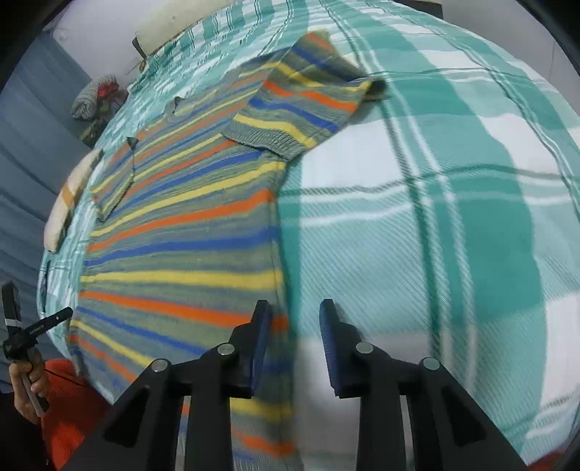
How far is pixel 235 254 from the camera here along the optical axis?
154mm

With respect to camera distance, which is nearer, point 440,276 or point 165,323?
point 440,276

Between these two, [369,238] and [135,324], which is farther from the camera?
[135,324]

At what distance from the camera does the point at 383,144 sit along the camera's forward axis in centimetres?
15.1

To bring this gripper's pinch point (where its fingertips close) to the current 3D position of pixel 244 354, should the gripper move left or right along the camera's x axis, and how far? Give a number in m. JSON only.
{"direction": "left", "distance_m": 0.020}

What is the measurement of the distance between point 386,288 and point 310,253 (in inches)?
2.05

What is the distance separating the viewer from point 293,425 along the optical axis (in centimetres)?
10.4

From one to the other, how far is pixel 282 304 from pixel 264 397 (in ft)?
0.20

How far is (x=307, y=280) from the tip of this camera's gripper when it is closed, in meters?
0.02

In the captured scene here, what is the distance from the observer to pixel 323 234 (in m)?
0.14

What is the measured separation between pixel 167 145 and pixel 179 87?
34.7 centimetres

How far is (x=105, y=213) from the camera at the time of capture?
268 millimetres

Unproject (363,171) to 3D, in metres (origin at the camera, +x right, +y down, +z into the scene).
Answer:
(0.051, -0.055, 0.149)

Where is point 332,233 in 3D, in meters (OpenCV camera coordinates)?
(0.025, -0.009, 0.141)

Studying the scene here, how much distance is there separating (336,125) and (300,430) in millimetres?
226

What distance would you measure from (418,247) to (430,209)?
0.093 ft

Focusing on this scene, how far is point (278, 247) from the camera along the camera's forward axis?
14.6cm

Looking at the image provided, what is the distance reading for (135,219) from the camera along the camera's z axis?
222 millimetres

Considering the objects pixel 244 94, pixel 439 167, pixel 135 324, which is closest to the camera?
pixel 439 167

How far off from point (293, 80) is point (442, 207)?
0.19 meters

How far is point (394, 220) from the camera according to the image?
12.5 cm

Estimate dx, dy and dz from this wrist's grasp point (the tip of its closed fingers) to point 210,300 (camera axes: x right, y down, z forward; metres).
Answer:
(-0.059, 0.001, 0.017)

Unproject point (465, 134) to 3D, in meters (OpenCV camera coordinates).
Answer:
(0.151, -0.100, 0.132)

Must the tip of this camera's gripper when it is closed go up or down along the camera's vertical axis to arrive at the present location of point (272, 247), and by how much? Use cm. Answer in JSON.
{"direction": "up", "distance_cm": 3.7}

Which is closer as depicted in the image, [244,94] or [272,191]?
[272,191]

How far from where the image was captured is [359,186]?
146mm

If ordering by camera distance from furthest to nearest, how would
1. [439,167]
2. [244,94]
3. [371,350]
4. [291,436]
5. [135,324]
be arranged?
[244,94] > [135,324] > [439,167] > [291,436] > [371,350]
